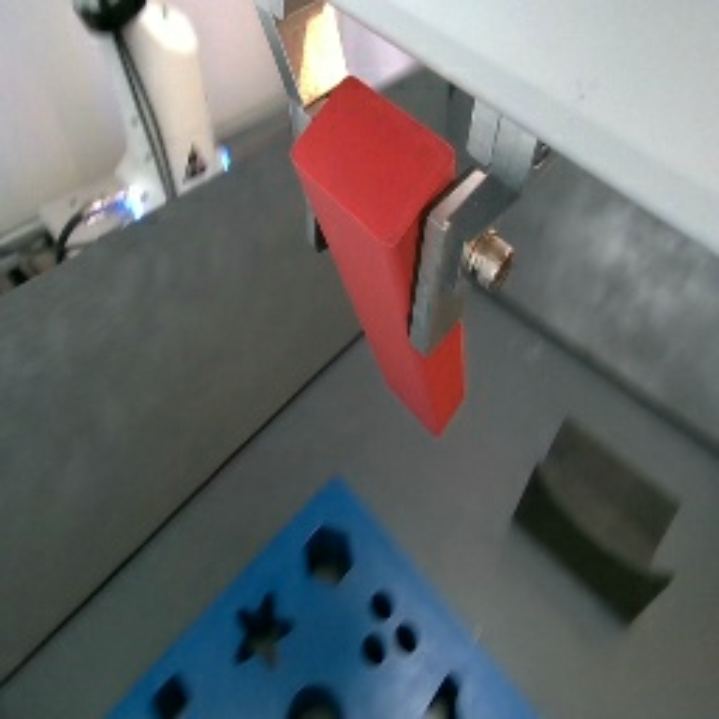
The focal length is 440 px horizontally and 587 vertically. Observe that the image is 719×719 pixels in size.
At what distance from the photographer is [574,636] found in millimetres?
393

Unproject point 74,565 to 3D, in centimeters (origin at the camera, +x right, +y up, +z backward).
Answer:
(-24.6, -13.6, -38.8)

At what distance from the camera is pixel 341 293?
56.7 cm

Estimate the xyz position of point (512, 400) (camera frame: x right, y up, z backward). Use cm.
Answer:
(19.8, -3.5, -53.9)

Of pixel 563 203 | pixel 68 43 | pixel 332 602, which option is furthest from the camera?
pixel 68 43

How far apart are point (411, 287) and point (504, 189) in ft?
0.105

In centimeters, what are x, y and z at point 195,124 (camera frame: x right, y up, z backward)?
(-20.4, 23.3, -57.2)

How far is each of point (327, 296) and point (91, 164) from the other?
550mm

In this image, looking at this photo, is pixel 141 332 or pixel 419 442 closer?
pixel 141 332

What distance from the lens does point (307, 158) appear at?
0.120m

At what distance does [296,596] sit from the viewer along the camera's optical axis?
0.356 m

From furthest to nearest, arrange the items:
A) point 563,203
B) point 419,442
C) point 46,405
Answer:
point 563,203 > point 419,442 > point 46,405

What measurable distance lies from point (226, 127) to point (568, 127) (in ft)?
3.356

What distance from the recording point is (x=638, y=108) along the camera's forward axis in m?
0.061

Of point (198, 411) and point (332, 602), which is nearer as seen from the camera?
point (332, 602)

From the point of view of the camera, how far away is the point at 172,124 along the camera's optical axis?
55.8 cm

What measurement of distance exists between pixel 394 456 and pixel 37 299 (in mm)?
361

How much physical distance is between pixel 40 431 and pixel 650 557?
0.574 m

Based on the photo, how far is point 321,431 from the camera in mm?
507

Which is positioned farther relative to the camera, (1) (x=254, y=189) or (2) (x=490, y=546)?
(1) (x=254, y=189)

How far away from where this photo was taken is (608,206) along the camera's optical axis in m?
0.575

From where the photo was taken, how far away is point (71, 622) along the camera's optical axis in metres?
0.386

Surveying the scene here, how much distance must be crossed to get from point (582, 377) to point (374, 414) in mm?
275
